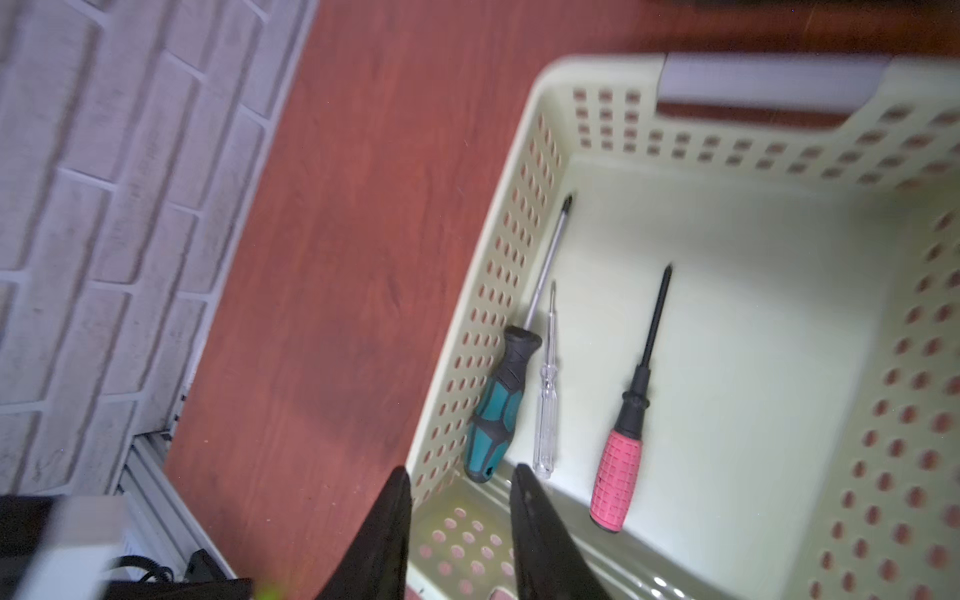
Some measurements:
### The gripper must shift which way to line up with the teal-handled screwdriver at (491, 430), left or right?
Right.

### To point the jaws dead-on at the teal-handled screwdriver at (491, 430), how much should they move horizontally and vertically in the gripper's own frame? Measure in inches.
Right by 0.6 inches, then down by 3.7 inches.

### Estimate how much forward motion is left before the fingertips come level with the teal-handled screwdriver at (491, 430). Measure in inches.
Approximately 4.3 inches.

